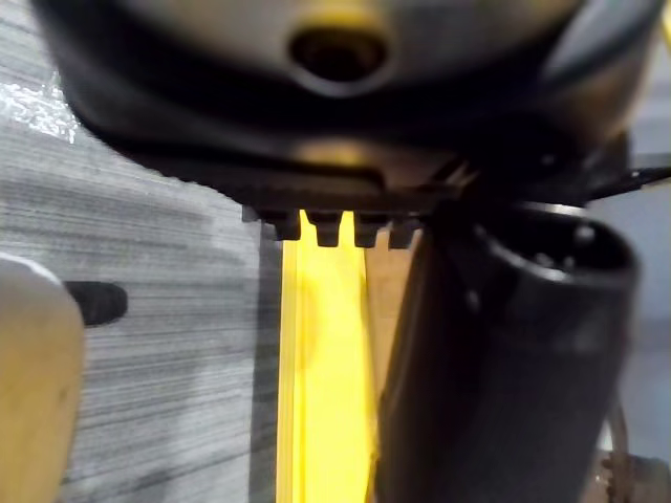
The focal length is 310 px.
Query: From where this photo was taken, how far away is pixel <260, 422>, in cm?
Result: About 68.0 cm.
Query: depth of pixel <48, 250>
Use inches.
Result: Estimated at 19.1 in.
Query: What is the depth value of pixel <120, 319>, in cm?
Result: That's 53.6 cm.
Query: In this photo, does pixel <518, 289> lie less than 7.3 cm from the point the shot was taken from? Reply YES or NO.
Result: YES
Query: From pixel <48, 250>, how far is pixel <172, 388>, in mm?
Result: Roughly 300 mm in a straight line.
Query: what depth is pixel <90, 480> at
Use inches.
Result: It's 19.1 in away.
